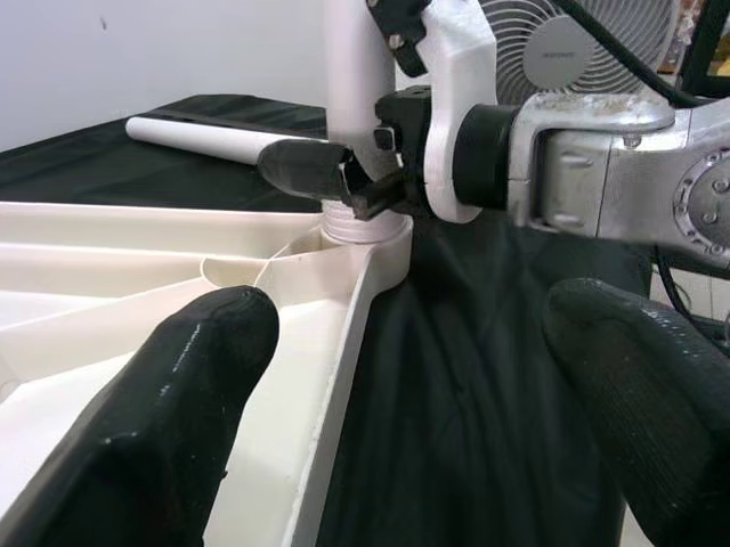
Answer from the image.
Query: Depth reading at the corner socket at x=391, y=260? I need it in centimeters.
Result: 26.4 cm
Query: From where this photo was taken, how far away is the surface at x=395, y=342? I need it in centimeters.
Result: 23.3 cm
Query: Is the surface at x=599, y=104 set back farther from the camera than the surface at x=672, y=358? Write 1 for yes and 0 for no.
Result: 1
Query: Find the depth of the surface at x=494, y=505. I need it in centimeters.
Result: 16.4 cm
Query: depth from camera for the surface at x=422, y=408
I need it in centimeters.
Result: 19.9 cm
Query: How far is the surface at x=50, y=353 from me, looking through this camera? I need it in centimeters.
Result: 22.2 cm
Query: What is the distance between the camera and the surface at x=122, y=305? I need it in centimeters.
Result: 23.8 cm
